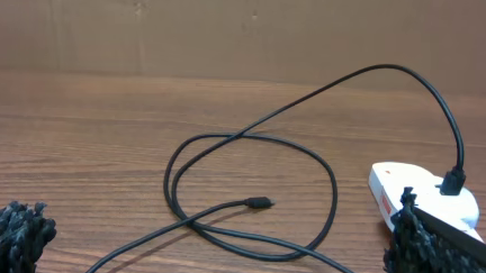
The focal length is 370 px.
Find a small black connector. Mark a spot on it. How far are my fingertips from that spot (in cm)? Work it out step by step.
Where the fingertips would meet: pixel (218, 224), depth ≈ 9.5 cm
Small black connector: pixel (451, 187), depth ≈ 29.1 cm
Forward = object depth − fingertip depth = 29.1 − 9.5 = 19.6 cm
Right of the fingertips ≈ 18.6 cm
Down from the fingertips ≈ 4.3 cm
Total distance = √(forward² + right² + down²) = √(19.6² + 18.6² + 4.3²) = 27.4 cm
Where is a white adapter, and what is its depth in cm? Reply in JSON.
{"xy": [394, 175], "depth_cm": 36.1}
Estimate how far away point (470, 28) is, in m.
0.577
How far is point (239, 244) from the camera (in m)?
0.317
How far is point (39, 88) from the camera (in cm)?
59.0
